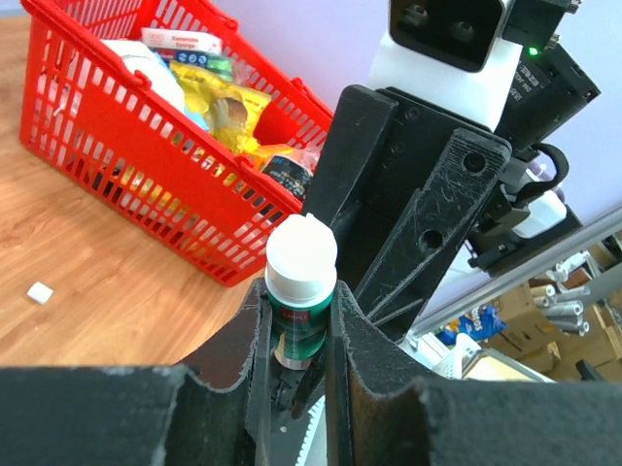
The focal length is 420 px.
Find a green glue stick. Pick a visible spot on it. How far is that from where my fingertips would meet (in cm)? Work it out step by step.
Where the fingertips would meet: at (301, 286), depth ≈ 14.9 cm
Green glue stick: at (302, 249), depth ≈ 10.0 cm
Ahead = object depth − fingertip depth = 10.0 − 14.9 = -4.9 cm
Right of the fingertips ≈ 0.1 cm
Down from the fingertips ≈ -1.4 cm
Total distance = √(ahead² + right² + down²) = √((-4.9)² + 0.1² + (-1.4)²) = 5.1 cm
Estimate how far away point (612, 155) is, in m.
0.69
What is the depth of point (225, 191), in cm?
55.3
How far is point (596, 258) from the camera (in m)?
3.56
